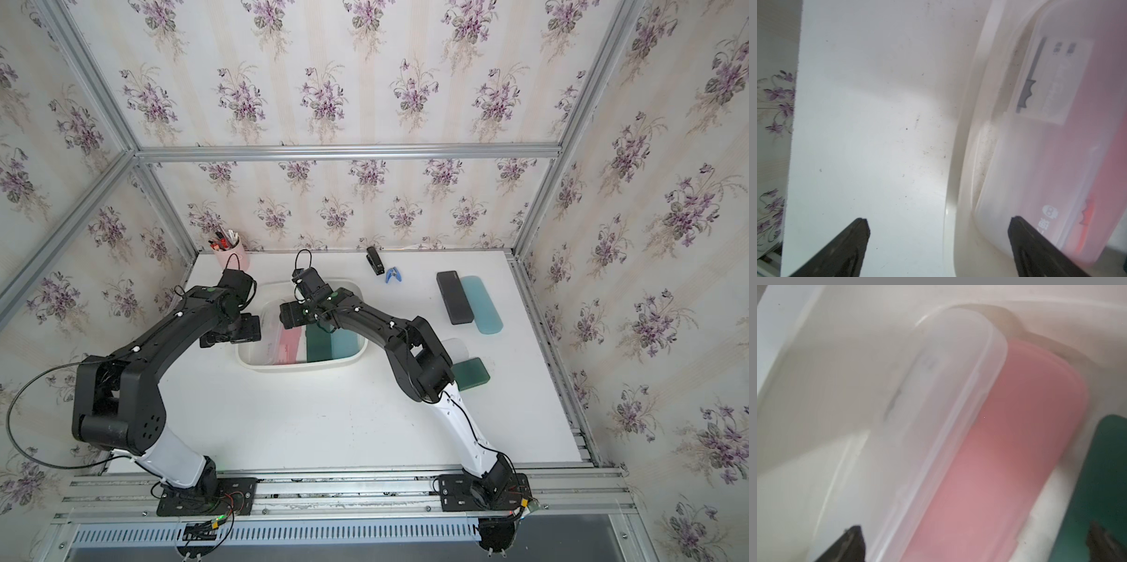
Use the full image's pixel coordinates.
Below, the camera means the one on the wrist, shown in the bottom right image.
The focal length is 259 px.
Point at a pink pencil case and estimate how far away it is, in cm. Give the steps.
Location: (999, 444)
Edge pixels: (944, 478), (1025, 518)
Size in pixels = √((1025 - 944)² + (518 - 478)²) = 90 px
True size ≈ 5.9 cm
Depth = focal length × true size / size in pixels = 259 × 5.9 / 90 = 17.0 cm
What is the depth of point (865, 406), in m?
0.223
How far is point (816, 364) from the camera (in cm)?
18.2
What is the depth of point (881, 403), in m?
0.217
